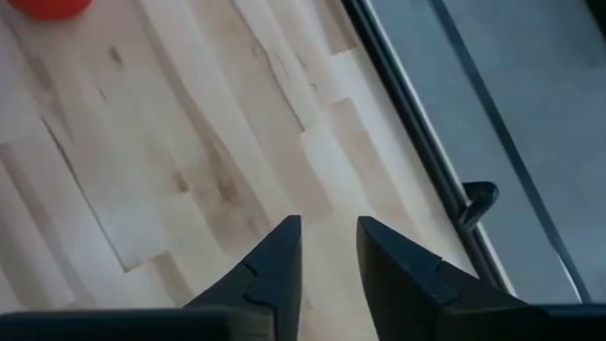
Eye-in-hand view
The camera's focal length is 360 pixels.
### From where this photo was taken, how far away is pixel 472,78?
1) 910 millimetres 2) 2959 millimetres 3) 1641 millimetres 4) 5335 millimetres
3

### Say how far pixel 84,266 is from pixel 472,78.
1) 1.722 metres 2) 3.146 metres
1

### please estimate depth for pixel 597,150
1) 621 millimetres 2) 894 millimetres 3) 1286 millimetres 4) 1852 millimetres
4

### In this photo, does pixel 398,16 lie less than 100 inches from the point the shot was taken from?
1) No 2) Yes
2

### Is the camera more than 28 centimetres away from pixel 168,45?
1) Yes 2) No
1

